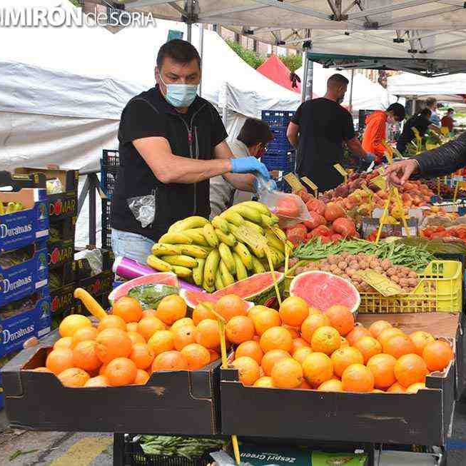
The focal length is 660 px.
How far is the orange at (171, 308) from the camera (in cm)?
268.9
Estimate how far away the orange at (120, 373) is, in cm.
225.0
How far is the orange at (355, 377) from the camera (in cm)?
218.8
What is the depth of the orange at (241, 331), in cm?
249.8
